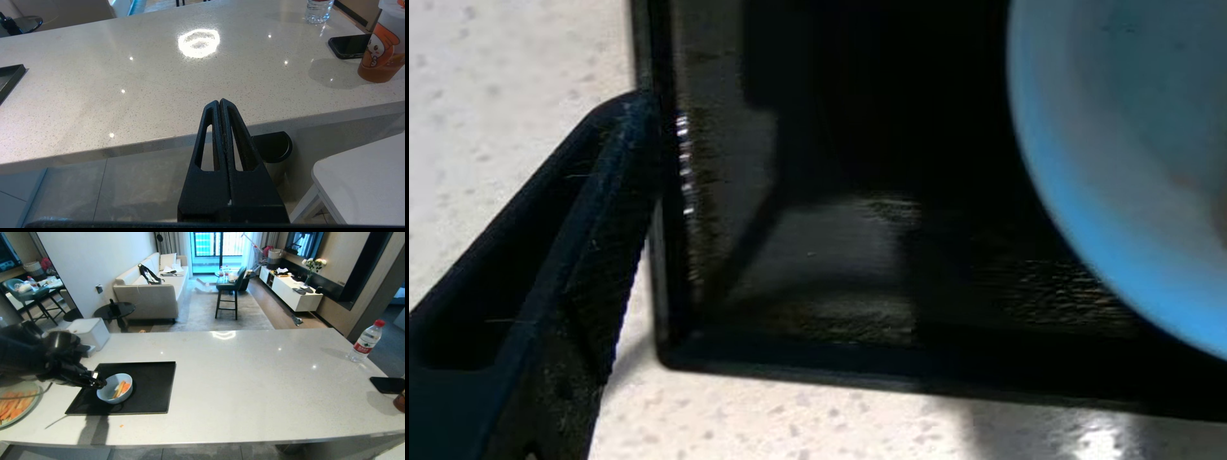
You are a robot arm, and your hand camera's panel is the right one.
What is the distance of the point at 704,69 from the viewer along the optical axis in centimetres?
21.8

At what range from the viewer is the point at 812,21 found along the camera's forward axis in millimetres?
207

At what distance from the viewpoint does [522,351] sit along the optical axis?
0.078 metres

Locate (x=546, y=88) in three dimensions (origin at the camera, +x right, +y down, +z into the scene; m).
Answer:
(-0.075, -0.040, 0.240)

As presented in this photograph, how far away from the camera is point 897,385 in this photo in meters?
0.221

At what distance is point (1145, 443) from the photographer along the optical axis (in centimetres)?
22.6

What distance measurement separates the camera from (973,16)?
0.196 m

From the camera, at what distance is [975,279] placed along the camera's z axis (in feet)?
0.710

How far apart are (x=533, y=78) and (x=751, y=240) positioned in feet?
0.254

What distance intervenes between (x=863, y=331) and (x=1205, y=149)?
0.323 ft

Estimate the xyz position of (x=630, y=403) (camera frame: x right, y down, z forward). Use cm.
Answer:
(-5.6, 5.2, 26.7)

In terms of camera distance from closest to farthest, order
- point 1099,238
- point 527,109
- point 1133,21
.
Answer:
1. point 1099,238
2. point 1133,21
3. point 527,109

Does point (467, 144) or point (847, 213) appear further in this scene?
point (467, 144)

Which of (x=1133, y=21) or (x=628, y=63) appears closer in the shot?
(x=1133, y=21)

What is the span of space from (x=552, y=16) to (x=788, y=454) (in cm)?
14.2

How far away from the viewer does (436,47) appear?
0.807 ft

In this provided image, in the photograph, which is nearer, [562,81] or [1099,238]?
[1099,238]

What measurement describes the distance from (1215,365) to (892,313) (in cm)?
8.2

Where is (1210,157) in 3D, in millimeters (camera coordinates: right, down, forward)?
(91, -17, 187)

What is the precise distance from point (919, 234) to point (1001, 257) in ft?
0.071

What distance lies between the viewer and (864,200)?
21.8 cm

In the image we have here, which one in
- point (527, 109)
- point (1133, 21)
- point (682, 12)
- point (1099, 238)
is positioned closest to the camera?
point (1099, 238)

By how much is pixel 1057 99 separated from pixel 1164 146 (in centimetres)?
4.0
